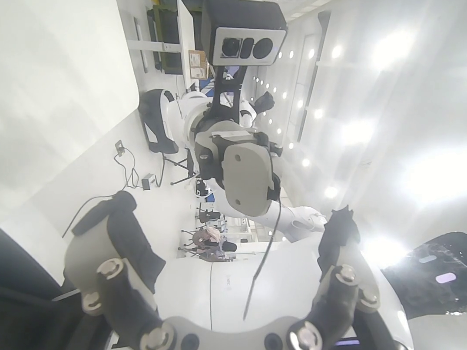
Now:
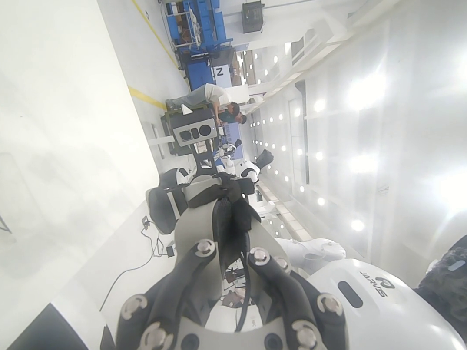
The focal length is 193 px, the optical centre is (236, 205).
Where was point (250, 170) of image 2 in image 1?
[246, 113]
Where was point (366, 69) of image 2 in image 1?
[402, 18]
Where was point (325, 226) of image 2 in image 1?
[302, 187]
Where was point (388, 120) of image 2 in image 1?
[399, 91]
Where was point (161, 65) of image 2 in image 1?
out of view
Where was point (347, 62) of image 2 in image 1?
[385, 1]
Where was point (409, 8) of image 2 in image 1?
out of view
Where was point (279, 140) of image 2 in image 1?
[282, 83]
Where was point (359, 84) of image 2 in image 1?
[387, 36]
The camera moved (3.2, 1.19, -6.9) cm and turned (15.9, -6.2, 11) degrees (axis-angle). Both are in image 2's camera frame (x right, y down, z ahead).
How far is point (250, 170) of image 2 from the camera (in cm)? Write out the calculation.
In image 1: (246, 113)
Lens distortion: small
With the camera's turn undone = (246, 113) rotated by (-15.9, 6.2, -11) degrees = (254, 170)
Disparity in x = 254 - 250 = 4 px, too small to triangulate
Depth by eye ≈ 239.9 cm
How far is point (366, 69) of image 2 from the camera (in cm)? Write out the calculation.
In image 1: (402, 18)
Lens distortion: small
With the camera's turn undone = (402, 18) rotated by (-15.9, 6.2, -11) degrees = (370, 67)
Disparity in x = 370 - 366 = 4 px, too small to triangulate
Depth by eye ≈ 446.9 cm
